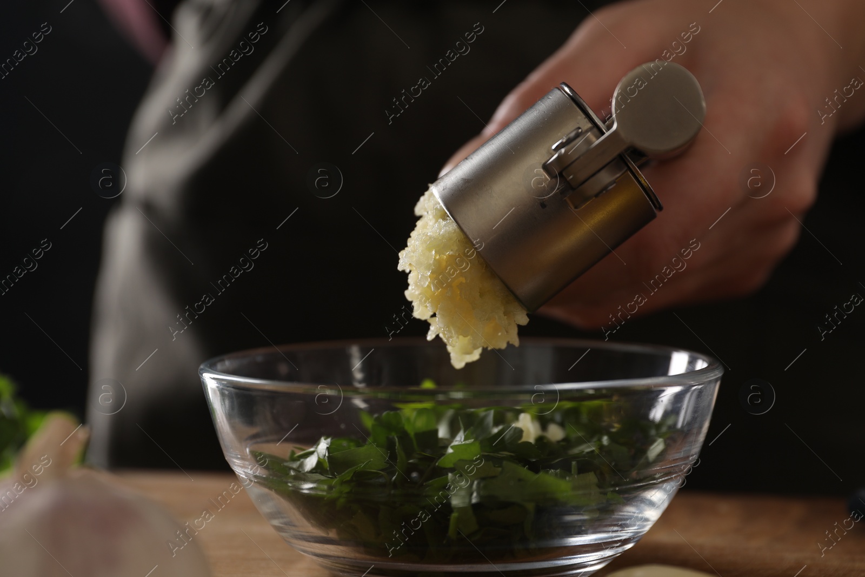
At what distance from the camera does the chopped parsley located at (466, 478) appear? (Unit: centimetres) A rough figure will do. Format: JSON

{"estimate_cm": 30}

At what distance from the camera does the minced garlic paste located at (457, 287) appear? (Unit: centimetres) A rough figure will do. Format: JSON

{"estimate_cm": 33}

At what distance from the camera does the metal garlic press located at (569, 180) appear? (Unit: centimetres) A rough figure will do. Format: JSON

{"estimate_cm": 31}

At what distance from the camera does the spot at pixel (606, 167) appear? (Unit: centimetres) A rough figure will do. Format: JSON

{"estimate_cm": 31}

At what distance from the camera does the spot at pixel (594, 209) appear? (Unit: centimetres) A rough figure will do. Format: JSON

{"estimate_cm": 31}

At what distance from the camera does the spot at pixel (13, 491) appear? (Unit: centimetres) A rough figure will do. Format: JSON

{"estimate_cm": 29}

